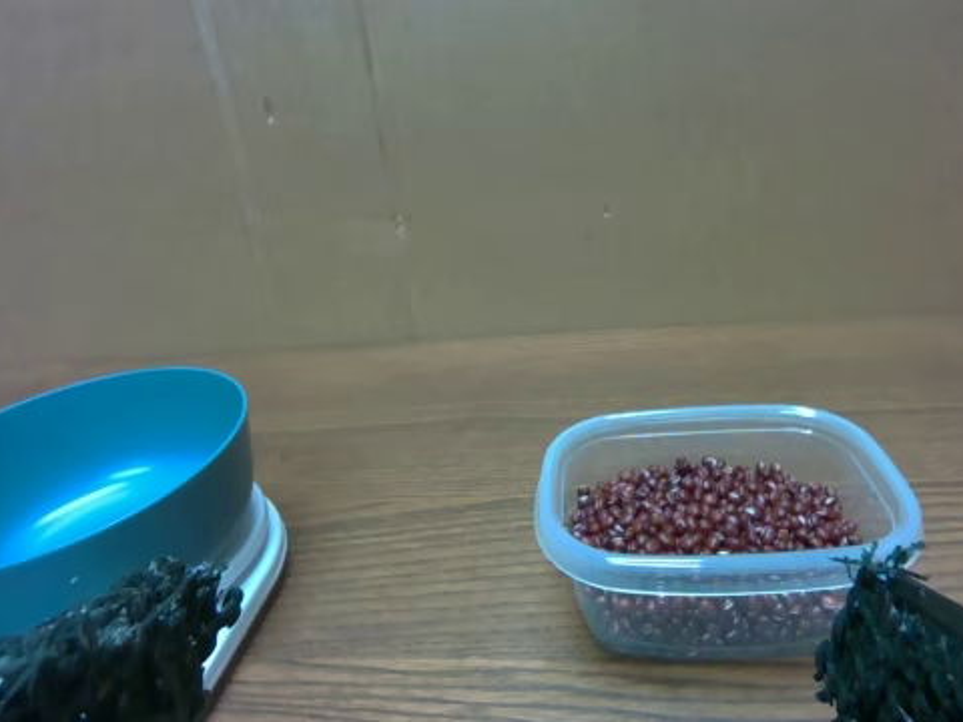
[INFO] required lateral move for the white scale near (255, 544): Left.
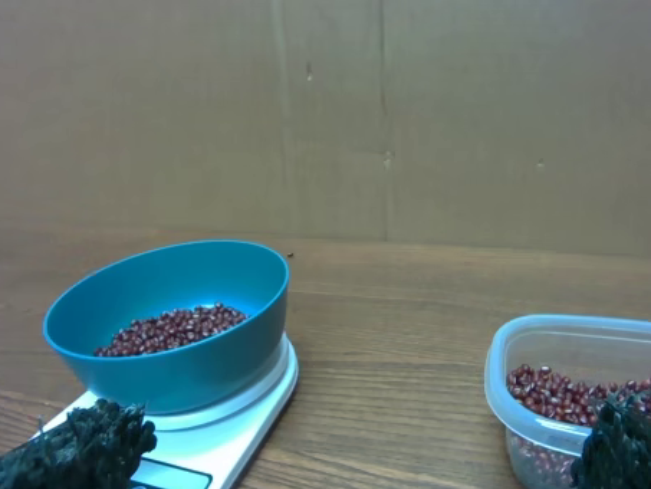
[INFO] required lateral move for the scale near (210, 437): Left.
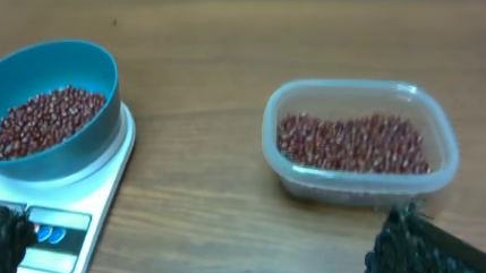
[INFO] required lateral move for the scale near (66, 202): Left.
